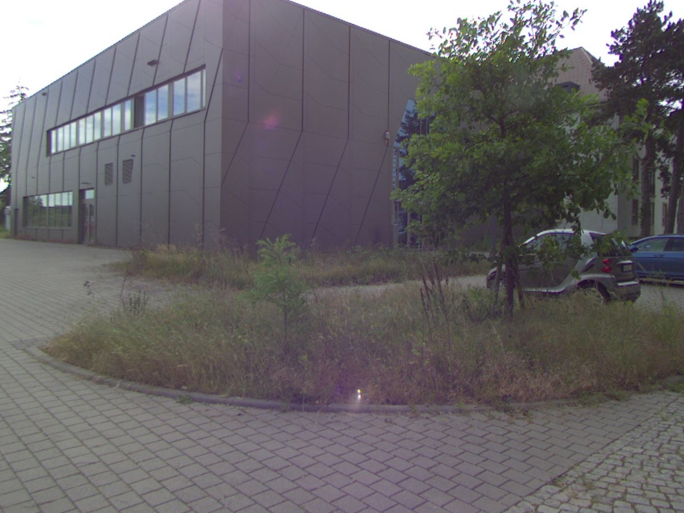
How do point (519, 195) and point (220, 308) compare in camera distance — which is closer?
point (220, 308)

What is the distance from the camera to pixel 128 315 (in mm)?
6386

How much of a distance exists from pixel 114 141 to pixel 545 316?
23.4 meters

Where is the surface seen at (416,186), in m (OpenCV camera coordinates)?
(1.35, -1.24, 10.19)

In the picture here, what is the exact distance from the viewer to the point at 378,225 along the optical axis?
25589 mm

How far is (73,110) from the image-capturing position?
98.1ft

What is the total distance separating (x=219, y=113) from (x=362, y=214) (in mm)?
8368

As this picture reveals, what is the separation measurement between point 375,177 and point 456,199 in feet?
55.5

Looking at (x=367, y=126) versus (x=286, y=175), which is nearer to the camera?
(x=286, y=175)

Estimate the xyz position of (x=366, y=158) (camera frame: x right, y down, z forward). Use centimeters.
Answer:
(108, -430, 2492)

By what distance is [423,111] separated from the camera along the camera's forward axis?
31.1 ft

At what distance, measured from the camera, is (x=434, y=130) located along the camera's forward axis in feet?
30.5

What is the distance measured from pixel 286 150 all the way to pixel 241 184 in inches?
103

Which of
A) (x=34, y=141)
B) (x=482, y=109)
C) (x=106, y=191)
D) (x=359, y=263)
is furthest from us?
(x=34, y=141)

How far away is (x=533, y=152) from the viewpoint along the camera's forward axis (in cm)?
792

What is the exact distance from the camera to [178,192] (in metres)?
21.6

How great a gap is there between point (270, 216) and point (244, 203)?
1.29 metres

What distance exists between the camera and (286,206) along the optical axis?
21.6 m

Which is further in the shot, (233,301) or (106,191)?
(106,191)

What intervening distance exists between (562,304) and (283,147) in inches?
579

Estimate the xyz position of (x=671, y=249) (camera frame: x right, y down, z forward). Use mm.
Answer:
(9256, -216, 16493)

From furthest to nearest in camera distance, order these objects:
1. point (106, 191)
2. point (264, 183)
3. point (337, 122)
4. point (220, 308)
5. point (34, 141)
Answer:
point (34, 141) > point (106, 191) > point (337, 122) > point (264, 183) > point (220, 308)

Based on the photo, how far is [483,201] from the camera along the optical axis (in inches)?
316
